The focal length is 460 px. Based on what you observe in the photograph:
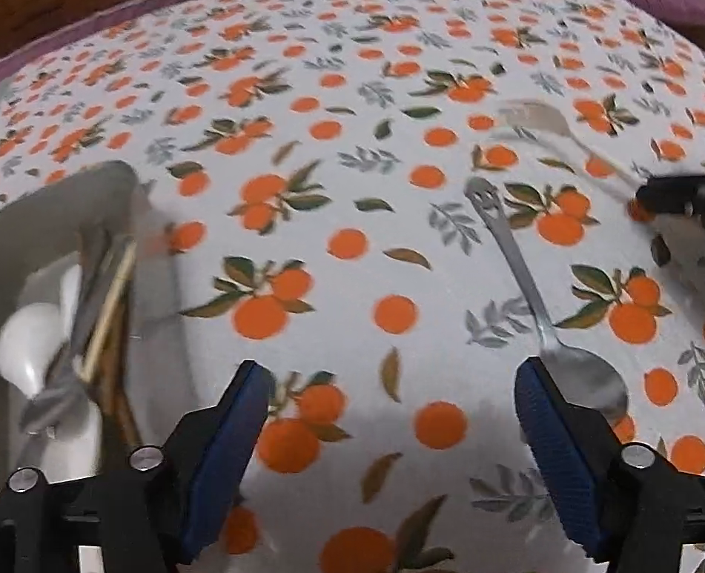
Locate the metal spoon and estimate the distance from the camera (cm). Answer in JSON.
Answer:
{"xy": [542, 310], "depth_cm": 20.4}

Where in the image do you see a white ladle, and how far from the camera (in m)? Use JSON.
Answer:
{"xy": [23, 347], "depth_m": 0.189}

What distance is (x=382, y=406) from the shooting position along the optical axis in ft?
0.61

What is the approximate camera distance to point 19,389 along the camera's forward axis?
0.20m

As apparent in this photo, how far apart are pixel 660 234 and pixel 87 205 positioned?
0.33 m

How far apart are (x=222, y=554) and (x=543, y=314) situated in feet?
0.58

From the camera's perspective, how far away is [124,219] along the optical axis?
0.24 m

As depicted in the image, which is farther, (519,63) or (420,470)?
(519,63)

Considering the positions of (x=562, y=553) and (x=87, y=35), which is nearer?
(x=562, y=553)

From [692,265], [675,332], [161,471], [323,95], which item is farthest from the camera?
[323,95]

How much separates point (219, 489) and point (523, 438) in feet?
0.43

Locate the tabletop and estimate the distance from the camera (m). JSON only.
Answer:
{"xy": [364, 102], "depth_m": 0.313}

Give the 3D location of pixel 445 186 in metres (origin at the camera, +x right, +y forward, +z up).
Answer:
(0.054, 0.256, 0.058)

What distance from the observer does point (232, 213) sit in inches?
10.18

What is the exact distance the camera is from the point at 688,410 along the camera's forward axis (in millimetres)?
164

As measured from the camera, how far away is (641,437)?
16.2 cm

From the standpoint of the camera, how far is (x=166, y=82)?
0.37m

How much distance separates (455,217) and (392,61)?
0.18 metres

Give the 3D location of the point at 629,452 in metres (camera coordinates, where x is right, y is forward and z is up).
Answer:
(0.050, 0.068, -0.032)

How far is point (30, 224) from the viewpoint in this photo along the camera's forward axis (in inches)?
8.73
